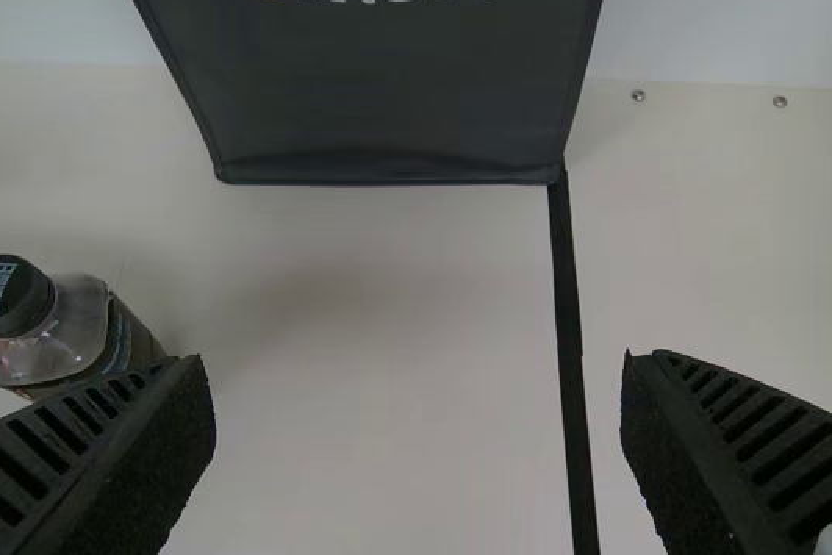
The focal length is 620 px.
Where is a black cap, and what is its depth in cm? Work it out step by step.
Location: (7, 296)
Opposite edges: (7, 255), (7, 336)
Span in pixels = 336 - 255 = 81 px
Real span ≈ 4.1 cm
Depth = focal length × real span / span in pixels = 620 × 4.1 / 81 = 31.4 cm
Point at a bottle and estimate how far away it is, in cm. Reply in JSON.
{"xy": [58, 330], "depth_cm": 31.9}
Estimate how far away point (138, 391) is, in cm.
10.0
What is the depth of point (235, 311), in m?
0.47
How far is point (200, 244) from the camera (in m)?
0.50
